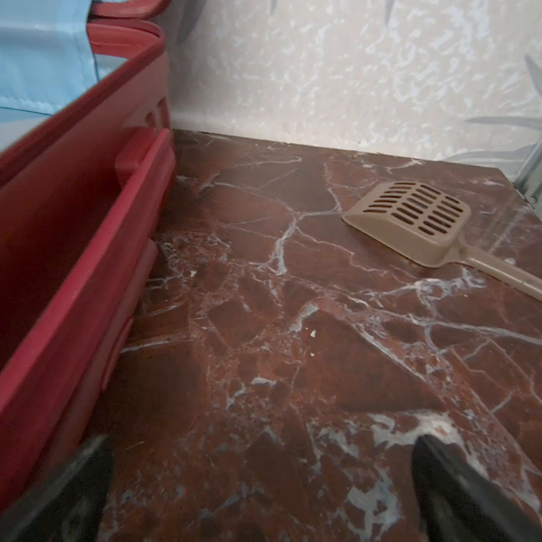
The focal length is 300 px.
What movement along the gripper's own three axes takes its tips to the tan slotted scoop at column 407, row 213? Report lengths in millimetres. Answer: right: 131, then up: 10, then forward: 208
